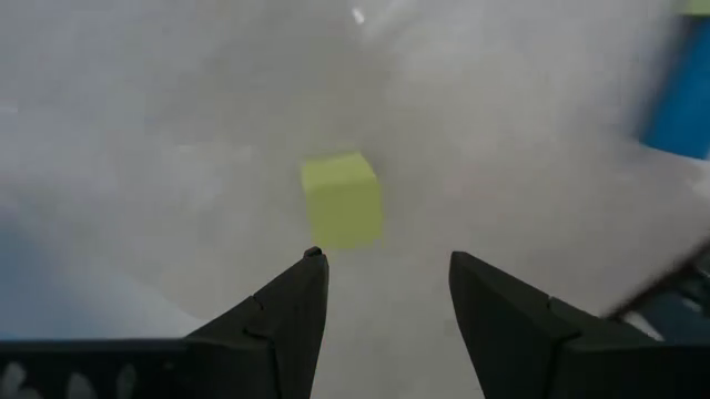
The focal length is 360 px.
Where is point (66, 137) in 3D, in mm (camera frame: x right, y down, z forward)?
(-114, -25, 138)

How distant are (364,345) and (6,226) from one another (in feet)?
0.62

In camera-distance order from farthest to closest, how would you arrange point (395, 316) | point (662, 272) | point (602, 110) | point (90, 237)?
point (662, 272)
point (395, 316)
point (602, 110)
point (90, 237)

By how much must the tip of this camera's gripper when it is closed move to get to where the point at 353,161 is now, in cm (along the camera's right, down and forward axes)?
(-1.2, -3.7, 4.8)

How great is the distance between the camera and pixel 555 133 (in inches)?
7.38

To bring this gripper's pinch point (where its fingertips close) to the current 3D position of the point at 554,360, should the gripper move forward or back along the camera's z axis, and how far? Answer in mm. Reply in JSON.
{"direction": "back", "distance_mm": 51}

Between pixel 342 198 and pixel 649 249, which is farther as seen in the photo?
pixel 649 249

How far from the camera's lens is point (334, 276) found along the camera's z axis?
0.20m

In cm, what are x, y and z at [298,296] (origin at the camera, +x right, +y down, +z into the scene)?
(-1.2, 2.0, 7.5)

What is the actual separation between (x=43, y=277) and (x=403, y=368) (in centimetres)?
21.0

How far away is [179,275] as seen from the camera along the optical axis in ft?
0.58

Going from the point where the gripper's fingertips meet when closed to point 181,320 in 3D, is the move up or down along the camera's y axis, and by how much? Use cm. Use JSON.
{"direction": "down", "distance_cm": 4.3}

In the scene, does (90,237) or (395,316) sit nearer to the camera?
(90,237)

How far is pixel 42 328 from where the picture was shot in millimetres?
170

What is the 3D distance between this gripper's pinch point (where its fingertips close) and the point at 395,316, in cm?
12.5

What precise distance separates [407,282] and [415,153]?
8.0cm

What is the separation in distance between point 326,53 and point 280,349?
12.0 centimetres

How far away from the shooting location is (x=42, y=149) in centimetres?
13.8

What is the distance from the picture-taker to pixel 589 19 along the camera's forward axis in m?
0.16

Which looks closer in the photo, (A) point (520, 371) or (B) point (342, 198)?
(A) point (520, 371)

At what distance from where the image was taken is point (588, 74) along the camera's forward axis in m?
0.18

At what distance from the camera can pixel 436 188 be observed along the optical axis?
187mm

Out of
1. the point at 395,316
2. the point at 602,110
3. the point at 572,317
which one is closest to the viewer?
the point at 572,317

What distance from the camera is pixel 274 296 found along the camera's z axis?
0.245ft

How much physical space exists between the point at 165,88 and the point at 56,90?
0.123ft

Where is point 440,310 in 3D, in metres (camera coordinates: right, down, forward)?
(0.053, 0.069, 0.230)

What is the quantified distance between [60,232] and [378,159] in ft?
0.47
